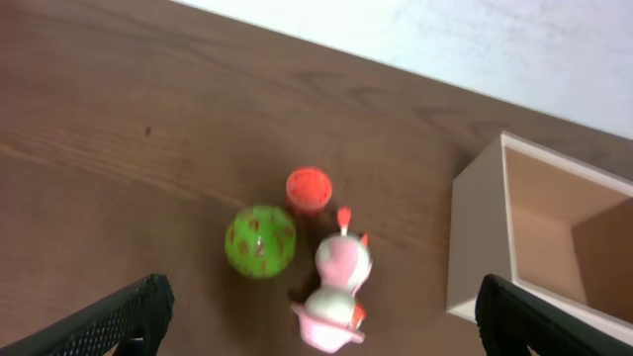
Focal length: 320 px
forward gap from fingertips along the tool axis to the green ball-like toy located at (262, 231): 157 mm
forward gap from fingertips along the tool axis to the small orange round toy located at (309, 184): 253 mm
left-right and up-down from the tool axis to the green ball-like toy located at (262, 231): 47 mm left / 90 mm down
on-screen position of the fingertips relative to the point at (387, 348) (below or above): above
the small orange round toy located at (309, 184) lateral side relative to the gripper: left
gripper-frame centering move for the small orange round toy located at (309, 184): 10 mm left / 94 mm down
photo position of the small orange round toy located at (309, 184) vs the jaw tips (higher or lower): higher
